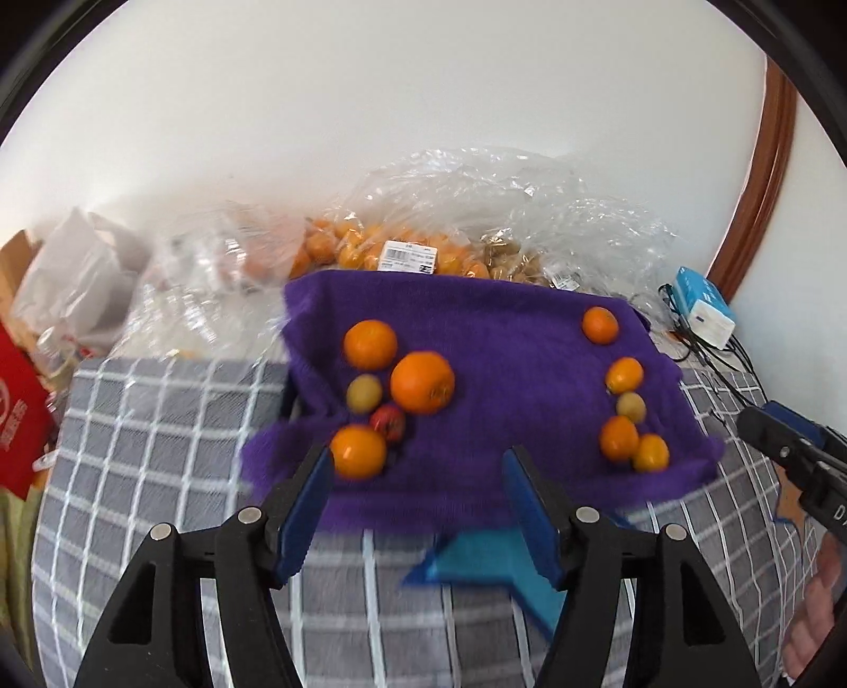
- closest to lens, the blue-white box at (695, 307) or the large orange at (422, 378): the large orange
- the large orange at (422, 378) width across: 4.2 cm
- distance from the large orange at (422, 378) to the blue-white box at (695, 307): 44.3 cm
